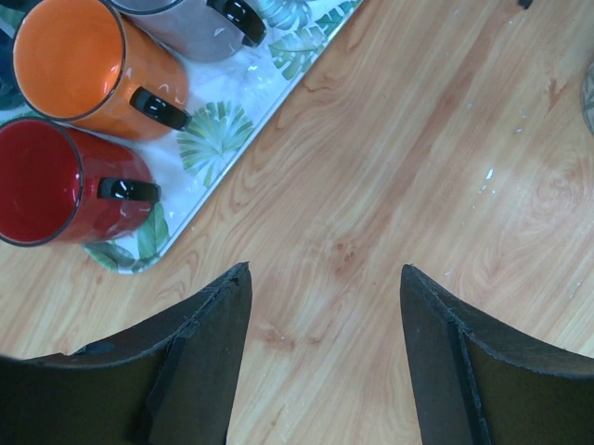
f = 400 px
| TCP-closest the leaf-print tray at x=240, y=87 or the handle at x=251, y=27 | The handle |
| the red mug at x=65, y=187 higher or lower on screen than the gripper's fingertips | Higher |
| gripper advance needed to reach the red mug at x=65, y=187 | 0.157 m |
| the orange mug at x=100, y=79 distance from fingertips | 0.288 m |
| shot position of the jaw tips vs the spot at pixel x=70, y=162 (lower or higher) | Lower |
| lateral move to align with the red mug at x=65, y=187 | 0.222 m left |
